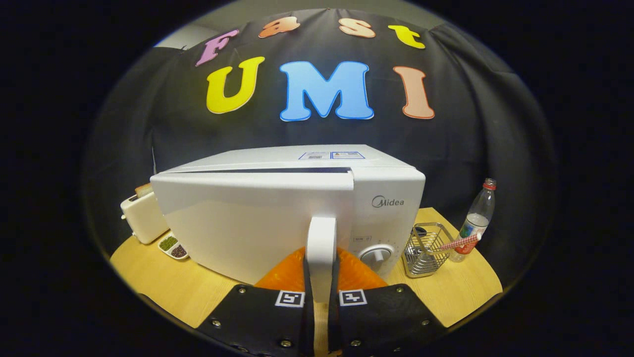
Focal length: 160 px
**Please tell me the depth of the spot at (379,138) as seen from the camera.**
approximately 0.561m

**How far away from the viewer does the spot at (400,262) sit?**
approximately 0.271m

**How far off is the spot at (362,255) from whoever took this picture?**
approximately 0.149m

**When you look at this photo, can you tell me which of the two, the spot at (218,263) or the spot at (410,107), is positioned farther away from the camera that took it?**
the spot at (410,107)

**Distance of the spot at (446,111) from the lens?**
approximately 0.466m

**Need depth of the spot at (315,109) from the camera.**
approximately 0.536m

